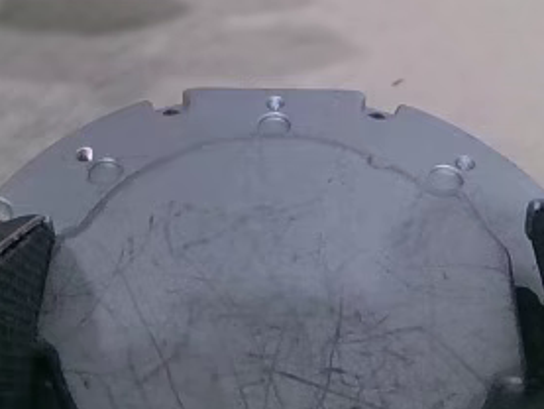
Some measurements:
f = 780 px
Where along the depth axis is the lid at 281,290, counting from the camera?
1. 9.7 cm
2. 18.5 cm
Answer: 1
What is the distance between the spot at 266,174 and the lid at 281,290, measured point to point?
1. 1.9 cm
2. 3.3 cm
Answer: 1
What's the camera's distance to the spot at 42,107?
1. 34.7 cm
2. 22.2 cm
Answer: 2
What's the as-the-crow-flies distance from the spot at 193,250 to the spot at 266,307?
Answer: 1.3 cm
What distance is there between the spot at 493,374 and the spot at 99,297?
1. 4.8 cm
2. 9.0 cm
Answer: 1
